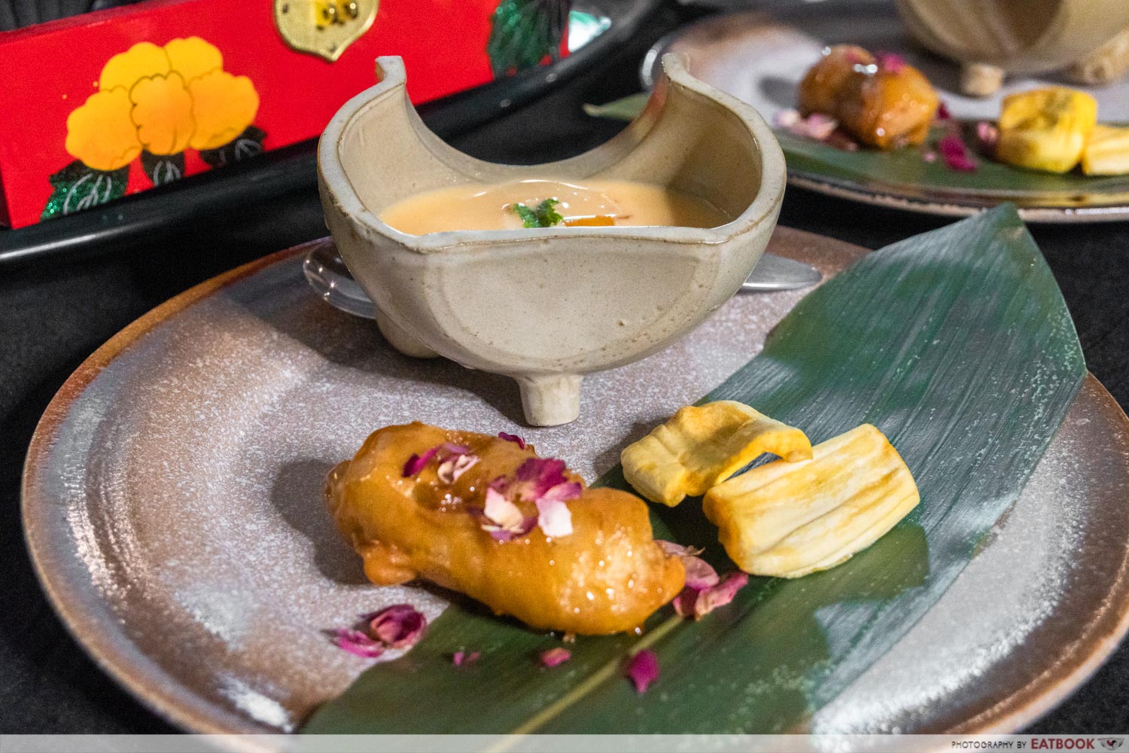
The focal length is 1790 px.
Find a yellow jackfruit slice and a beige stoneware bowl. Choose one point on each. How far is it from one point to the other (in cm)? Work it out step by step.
Yellow jackfruit slice: at (813, 504), depth ≈ 35.5 cm
Beige stoneware bowl: at (551, 269), depth ≈ 35.4 cm
Difference in the image plane ≈ 7.0 cm
Depth difference = 35.5 - 35.4 = 0.1 cm
Straight-line distance = √(difference in the image plane² + depth difference²) = √(7.0² + 0.1²) = 7.0 cm
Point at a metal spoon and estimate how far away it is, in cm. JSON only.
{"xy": [360, 305], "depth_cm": 43.1}
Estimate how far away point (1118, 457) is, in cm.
38.1
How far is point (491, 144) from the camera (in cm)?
55.0
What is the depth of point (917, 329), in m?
0.43
